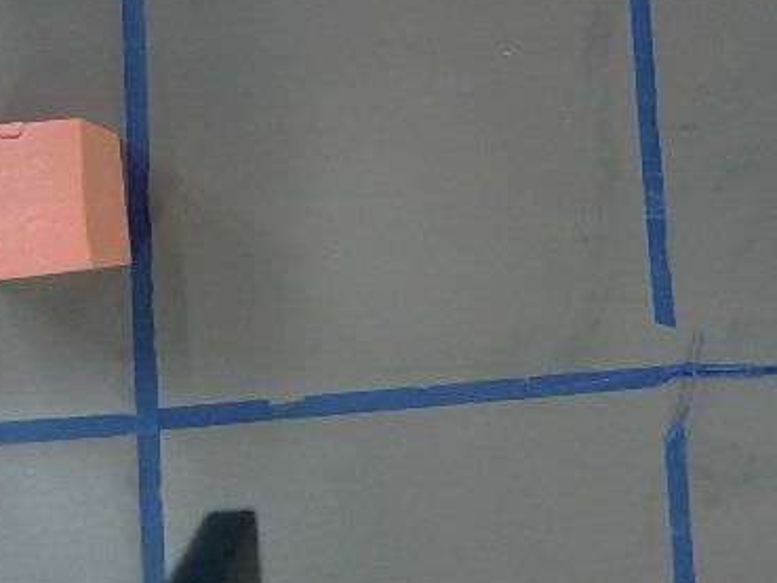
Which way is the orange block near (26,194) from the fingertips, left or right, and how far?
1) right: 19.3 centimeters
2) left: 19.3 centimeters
2
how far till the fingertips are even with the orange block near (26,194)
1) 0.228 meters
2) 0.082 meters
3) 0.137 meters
1
